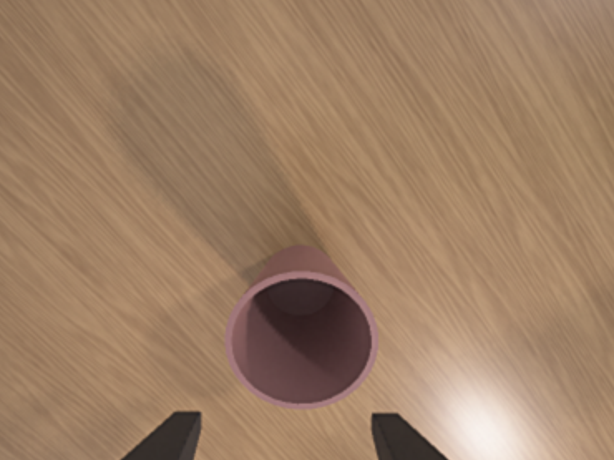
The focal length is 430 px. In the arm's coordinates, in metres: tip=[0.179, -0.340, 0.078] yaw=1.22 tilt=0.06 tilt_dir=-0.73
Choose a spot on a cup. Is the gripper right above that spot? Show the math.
Cup: pixel (301, 332)
Where the gripper would land: (292, 271)
Error right in the image ≈ 0.005 m
Error up in the image ≈ -0.032 m
Image right, in the arm's axes = (cos(yaw), sin(yaw)) = (cos(1.22), sin(1.22)) = (0.344, 0.939)
Image up, in the arm's axes = (-sin(yaw), cos(yaw)) = (-0.939, 0.344)
Move = error right * image right + error up * image up = 0.005 * (0.344, 0.939) + (-0.032) * (-0.939, 0.344) = (0.032, -0.006) m
Target = tip + move = (0.179, -0.340) + (0.032, -0.006) = (0.211, -0.346) m
Distance to move = sqrt(0.032^2 + (-0.006)^2) = 0.033 m
Lined up (within 0.02 m)? 0.033 >= 0.02, so no
